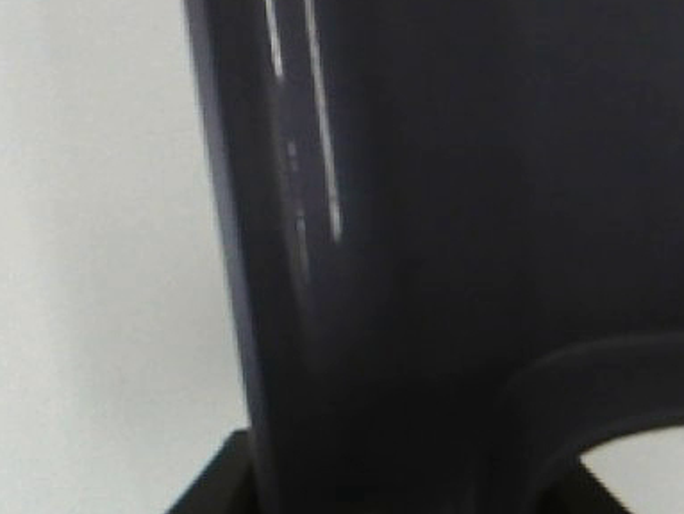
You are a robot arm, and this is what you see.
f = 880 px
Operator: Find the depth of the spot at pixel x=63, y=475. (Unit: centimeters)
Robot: The depth is 18.9 cm.
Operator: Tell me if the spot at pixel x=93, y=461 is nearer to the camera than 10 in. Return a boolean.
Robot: true
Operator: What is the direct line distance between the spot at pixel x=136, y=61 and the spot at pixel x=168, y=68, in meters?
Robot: 0.006 m
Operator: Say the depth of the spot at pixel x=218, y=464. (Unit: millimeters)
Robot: 105 mm, roughly.
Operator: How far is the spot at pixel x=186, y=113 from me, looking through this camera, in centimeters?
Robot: 17.5 cm.
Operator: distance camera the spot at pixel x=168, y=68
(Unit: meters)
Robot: Depth: 0.174 m.
